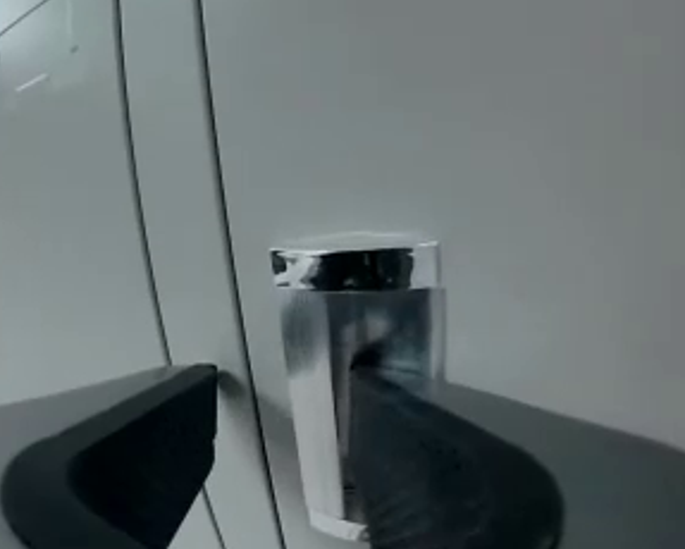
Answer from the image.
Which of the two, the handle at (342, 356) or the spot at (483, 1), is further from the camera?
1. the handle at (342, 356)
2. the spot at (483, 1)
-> 1
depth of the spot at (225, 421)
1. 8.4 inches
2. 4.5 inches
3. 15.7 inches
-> 2
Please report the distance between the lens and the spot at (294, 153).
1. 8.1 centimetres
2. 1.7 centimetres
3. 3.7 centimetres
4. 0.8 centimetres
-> 1
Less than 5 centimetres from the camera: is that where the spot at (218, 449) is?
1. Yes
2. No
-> 2
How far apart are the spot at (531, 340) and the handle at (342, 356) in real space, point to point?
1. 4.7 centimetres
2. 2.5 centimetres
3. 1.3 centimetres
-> 1
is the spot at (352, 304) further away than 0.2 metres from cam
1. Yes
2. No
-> 2
